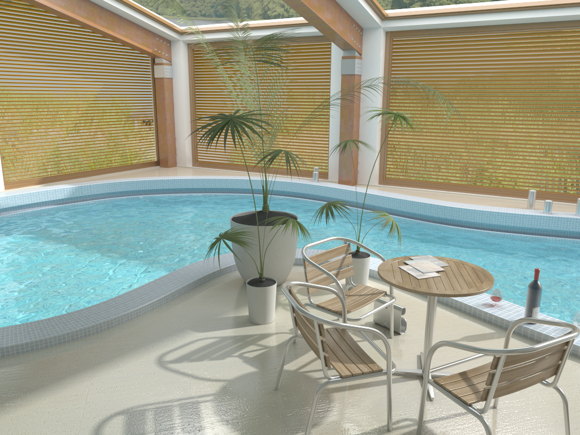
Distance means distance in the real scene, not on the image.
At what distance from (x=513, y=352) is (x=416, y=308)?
86.4 inches

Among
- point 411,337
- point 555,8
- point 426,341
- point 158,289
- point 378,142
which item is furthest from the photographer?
point 378,142

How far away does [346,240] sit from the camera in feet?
12.8

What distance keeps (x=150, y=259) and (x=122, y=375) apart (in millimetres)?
3257

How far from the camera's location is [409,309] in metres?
4.34

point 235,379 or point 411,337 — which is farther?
point 411,337

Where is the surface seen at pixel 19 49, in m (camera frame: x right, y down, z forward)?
(-5.28, -3.28, 9.81)

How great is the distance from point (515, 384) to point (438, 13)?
8014 mm

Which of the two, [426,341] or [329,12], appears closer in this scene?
[426,341]

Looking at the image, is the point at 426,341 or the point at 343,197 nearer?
the point at 426,341

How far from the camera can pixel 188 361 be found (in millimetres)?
3482

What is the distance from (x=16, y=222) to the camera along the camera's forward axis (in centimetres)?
822

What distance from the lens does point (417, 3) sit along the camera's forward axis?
16116mm

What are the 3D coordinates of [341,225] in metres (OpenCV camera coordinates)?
(0.84, 0.12, 8.19)

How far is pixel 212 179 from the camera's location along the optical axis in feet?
34.9

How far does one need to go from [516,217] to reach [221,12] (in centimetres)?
1301

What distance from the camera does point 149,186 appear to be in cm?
1044

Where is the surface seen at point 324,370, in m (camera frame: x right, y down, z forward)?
(0.18, 0.79, 2.61)

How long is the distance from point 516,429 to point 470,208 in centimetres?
551

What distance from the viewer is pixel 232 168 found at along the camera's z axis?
1228 cm

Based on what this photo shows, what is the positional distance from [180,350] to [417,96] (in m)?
7.90

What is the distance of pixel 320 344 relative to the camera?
256 cm

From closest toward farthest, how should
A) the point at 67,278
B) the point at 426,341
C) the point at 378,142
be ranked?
1. the point at 426,341
2. the point at 67,278
3. the point at 378,142
